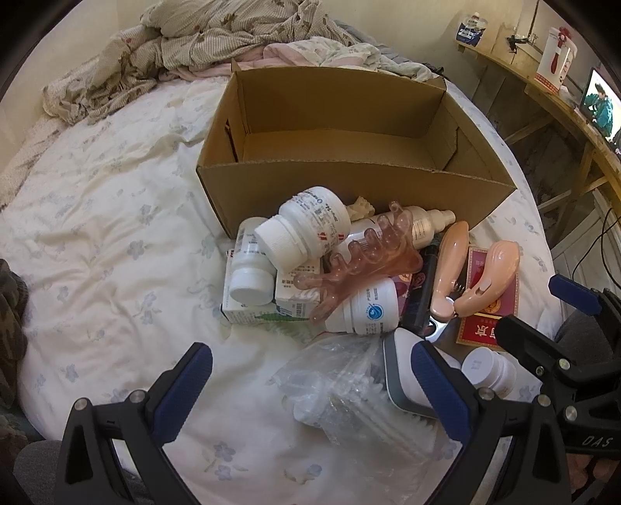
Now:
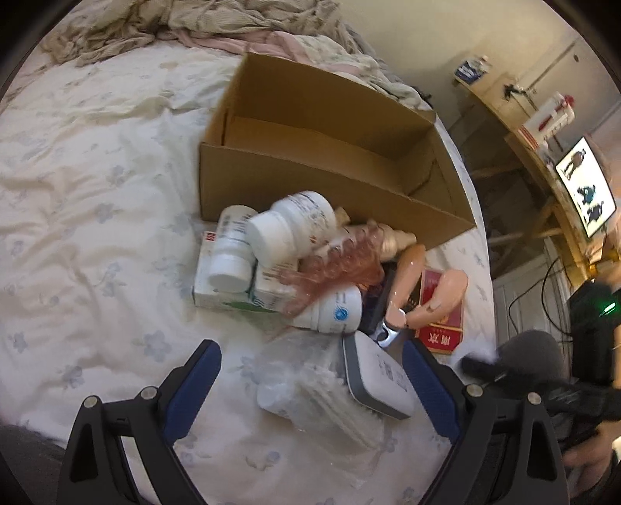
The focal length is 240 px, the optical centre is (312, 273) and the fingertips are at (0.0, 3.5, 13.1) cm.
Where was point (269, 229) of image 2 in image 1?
[273, 235]
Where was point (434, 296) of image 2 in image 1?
[484, 276]
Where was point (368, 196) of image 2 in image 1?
[387, 180]
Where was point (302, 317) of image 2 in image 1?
[334, 321]
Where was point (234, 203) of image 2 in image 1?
[248, 216]
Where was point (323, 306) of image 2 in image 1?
[355, 306]
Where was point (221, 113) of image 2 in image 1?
[217, 134]
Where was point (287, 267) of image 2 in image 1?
[305, 271]
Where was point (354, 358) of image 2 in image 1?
[393, 360]
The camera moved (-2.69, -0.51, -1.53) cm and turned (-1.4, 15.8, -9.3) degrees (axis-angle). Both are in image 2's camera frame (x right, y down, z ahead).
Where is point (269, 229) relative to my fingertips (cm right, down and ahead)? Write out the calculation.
In image 1: (273, 235)
Lens distortion: small
With the camera's turn undone = (273, 235) rotated by (1.4, -15.8, 9.3) degrees = (208, 213)
Shift in x = 208 - 269 = -61 px
Pixels from centre = 208 - 312 = -104 px
Depth = (focal length × move right - pixels from centre × move ahead) / shift = (240 × (-2.69) - (-104) × (-1.53)) / (-61) = (-645.6 - 159.12) / (-61) = -804.72 / (-61) = 13.2 cm
Right of the camera = (x - centre x) × depth / focal length = (269 - 312) × 13.2 / 240 = -2.4 cm
Down from the camera = (y - centre y) × depth / focal length = (229 - 273) × 13.2 / 240 = -2.4 cm
From the fingertips = (right, down, depth) - fingertips = (-2.4, -2.4, 13.2) - (0.0, 3.5, 13.1) = (-2.4, -5.9, 0.1) cm
Would closing now pinch that exact spot? no
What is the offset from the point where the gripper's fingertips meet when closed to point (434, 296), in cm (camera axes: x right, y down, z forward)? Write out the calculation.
In image 1: (484, 276)
Lens distortion: too large to triangulate
Depth ≈ 19.8 cm
Right of the camera ≈ 11.2 cm
Down from the camera ≈ 2.2 cm
From the fingertips = (right, down, depth) - fingertips = (11.2, 2.2, 19.8) - (0.0, 3.5, 13.1) = (11.2, -1.3, 6.7) cm
Would closing now pinch that exact spot? no
